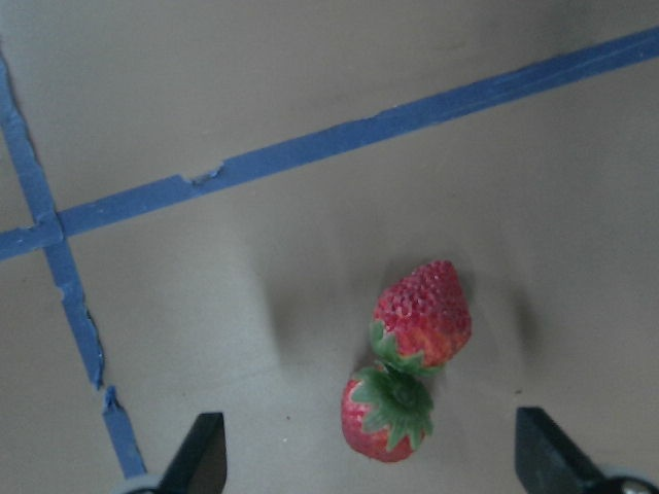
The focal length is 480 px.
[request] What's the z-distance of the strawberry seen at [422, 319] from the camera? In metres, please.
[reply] 0.15 m
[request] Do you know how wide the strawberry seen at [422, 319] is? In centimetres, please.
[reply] 3 cm
